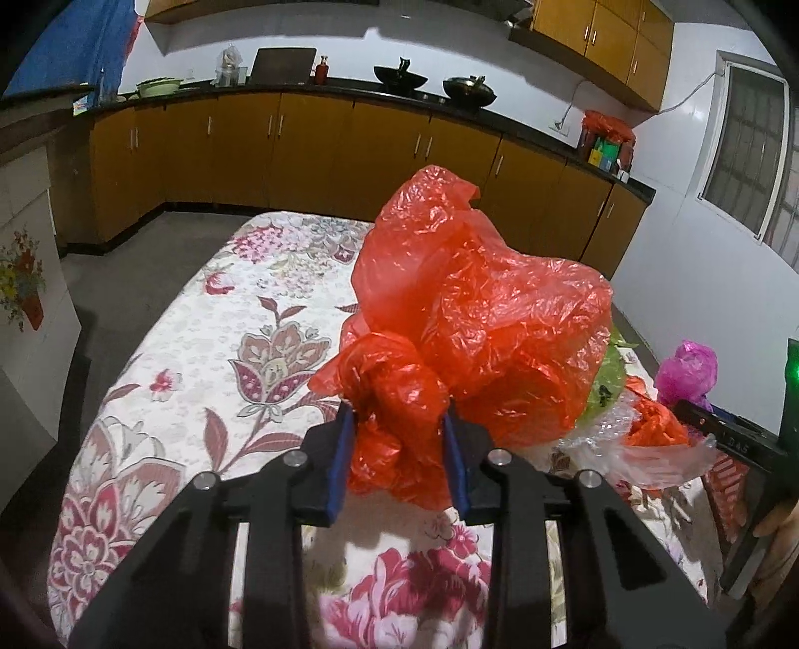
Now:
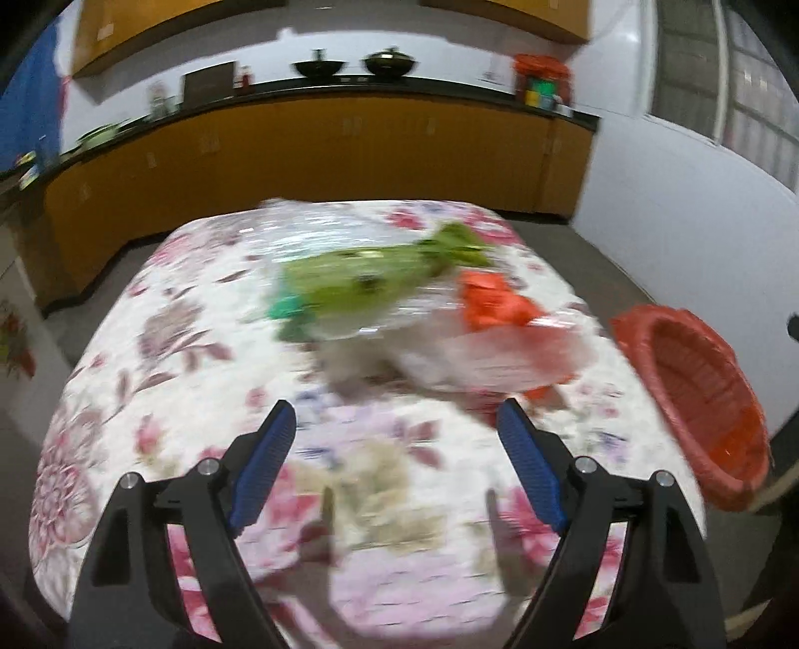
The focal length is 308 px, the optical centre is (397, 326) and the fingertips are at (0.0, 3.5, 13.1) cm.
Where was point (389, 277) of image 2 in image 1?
[611, 388]
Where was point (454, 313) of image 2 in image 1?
[638, 423]
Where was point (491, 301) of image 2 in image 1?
[653, 413]
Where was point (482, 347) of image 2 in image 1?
[656, 455]
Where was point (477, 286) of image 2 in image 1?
[639, 395]
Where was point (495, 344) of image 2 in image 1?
[667, 456]
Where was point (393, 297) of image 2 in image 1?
[609, 407]
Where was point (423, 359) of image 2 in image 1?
[594, 453]
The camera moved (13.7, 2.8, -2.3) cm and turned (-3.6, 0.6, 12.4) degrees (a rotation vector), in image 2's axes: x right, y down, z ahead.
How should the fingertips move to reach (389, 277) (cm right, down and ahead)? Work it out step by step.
Match in image 1: (611, 388)
Lens distortion: too large to triangulate
Estimated depth ≈ 17.5 cm
Right of the camera = (x - centre x) * depth / focal length = (389 - 397) * 17.5 / 308 = -0.5 cm
Down from the camera = (y - centre y) * depth / focal length = (277 - 326) * 17.5 / 308 = -2.8 cm
From the fingertips = (right, down, depth) - fingertips = (-0.5, -2.8, 17.5) - (0.0, 3.5, 13.1) = (-0.5, -6.3, 4.4) cm
If I closed now, would that point be between the fingertips? no
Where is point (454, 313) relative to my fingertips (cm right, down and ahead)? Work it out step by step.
Match in image 1: (638, 423)
Lens distortion: too large to triangulate
Estimated depth ≈ 17.8 cm
Right of the camera = (x - centre x) * depth / focal length = (454 - 397) * 17.8 / 308 = 3.3 cm
Down from the camera = (y - centre y) * depth / focal length = (313 - 326) * 17.8 / 308 = -0.8 cm
From the fingertips = (right, down, depth) - fingertips = (3.3, -0.8, 17.8) - (0.0, 3.5, 13.1) = (3.3, -4.3, 4.7) cm
If I closed now, would that point be between the fingertips? no
